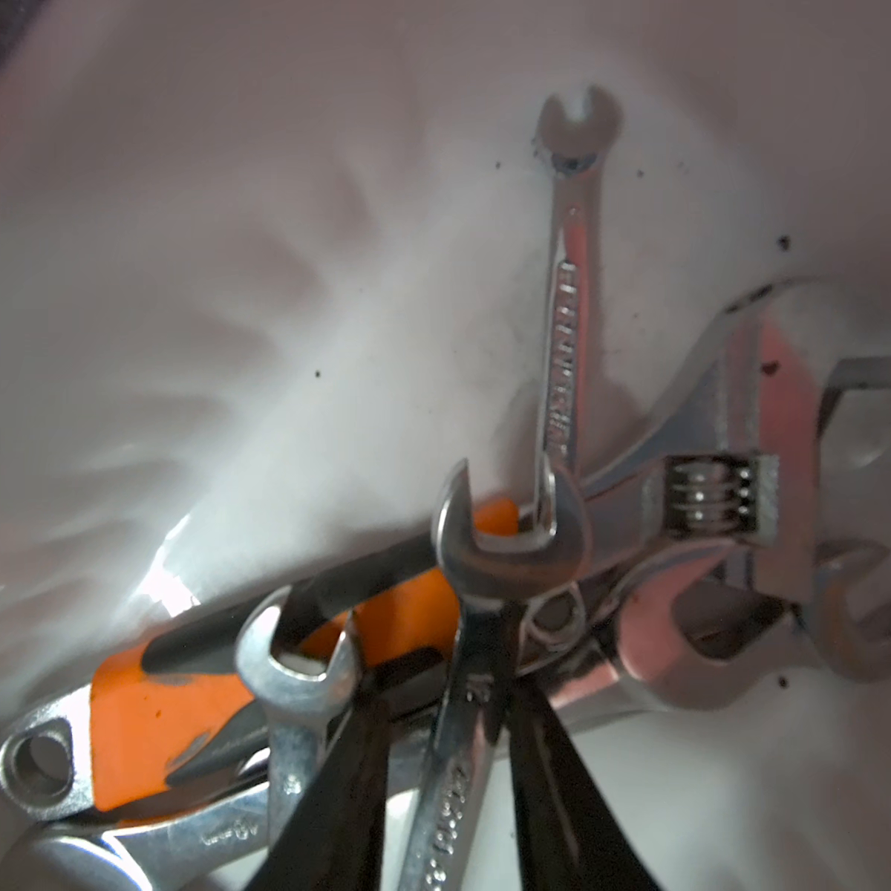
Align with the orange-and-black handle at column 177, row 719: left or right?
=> left
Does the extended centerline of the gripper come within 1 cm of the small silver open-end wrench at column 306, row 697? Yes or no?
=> no
